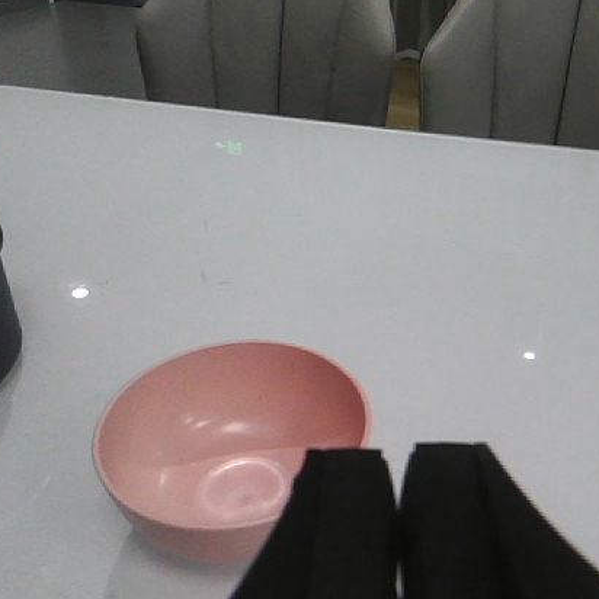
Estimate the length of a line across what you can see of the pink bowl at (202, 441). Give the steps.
Physical size ≈ 13.2 cm
Edges: (134, 526), (308, 351)
Apparent size = √((308 - 134)² + (526 - 351)²) = 247 px
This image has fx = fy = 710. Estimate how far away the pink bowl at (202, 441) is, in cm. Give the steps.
Distance = focal length · physical size / apparent size = 710 · 13.2 / 247 = 37.9 cm
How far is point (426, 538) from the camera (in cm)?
9.3
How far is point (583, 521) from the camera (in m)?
0.384
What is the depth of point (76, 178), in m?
0.726
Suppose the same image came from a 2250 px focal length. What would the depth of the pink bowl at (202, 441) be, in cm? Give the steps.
Distance = focal length · physical size / apparent size = 2250 · 13.2 / 247 = 120.2 cm
